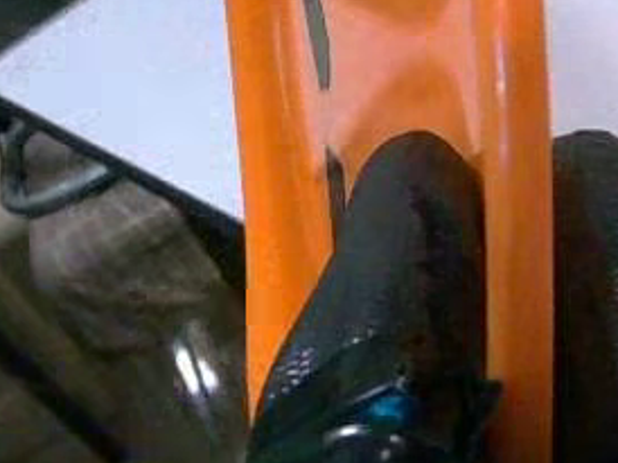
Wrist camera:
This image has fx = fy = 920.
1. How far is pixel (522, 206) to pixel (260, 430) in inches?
About 1 inch
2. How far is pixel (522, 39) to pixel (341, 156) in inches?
About 4 inches
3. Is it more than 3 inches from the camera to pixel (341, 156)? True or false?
True
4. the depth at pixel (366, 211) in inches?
About 3 inches
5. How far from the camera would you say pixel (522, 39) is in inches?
About 2 inches
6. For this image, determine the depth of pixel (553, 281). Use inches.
About 3 inches
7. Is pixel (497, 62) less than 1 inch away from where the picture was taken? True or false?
False
